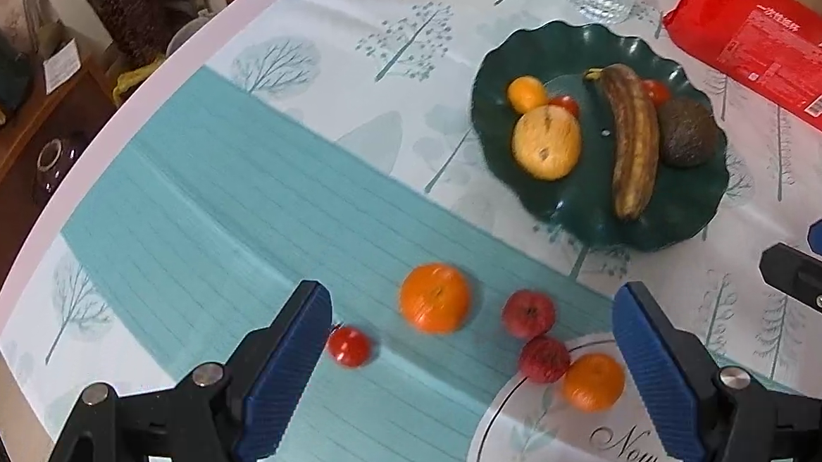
Operator: With the smaller orange tangerine at x=594, y=380 as the reference, is the dark green scalloped plastic plate at x=703, y=204 down or up on screen?
A. up B. down
Robot: A.
Operator: Compared with the dark green scalloped plastic plate at x=703, y=204, is the large round orange tangerine at x=432, y=298 on the right or the left in the picture?
A. right B. left
Robot: B.
Operator: From the large round orange tangerine at x=432, y=298, is the dark green scalloped plastic plate at x=703, y=204 down or up in the frame?
A. up B. down
Robot: A.
Operator: With the dark green scalloped plastic plate at x=703, y=204 as the fixed target, is the small red cherry tomato at x=350, y=344 moved down or up in the image?
A. up B. down
Robot: A.
Operator: is the dark green scalloped plastic plate at x=703, y=204 left or right of the small red cherry tomato at x=350, y=344 in this picture?
A. left B. right
Robot: B.
Operator: Should the smaller orange tangerine at x=594, y=380 be moved right or left so that it lands in the horizontal middle of the photo?
A. left B. right
Robot: A.
Operator: Is the width of the large round orange tangerine at x=432, y=298 under 2.7 cm?
A. Yes B. No
Robot: B.
